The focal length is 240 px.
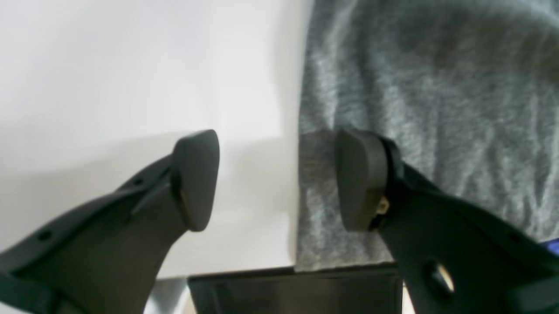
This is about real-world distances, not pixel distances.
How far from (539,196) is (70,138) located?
26.2 cm

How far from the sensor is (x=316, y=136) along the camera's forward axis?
0.124 metres

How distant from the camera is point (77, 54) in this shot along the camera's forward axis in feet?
0.404

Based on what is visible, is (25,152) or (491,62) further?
(25,152)

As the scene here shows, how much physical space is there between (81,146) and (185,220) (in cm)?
10.5

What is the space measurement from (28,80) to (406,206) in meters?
0.200

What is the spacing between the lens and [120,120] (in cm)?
13.2

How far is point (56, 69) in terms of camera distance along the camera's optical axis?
12.7 centimetres

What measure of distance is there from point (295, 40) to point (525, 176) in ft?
0.438

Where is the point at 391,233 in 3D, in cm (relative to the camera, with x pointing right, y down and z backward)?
(3.7, 2.6, -8.2)

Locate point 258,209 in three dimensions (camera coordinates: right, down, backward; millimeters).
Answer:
(-16, 30, -145)

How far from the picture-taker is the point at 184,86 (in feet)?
0.404

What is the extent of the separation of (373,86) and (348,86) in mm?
12

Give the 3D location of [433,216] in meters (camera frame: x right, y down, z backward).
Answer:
(0.042, 0.016, -0.066)

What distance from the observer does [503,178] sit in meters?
0.120

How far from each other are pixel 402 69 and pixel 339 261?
115mm

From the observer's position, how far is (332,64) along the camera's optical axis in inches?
4.40

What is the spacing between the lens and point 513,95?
0.358 ft

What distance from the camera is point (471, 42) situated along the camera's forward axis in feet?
0.344
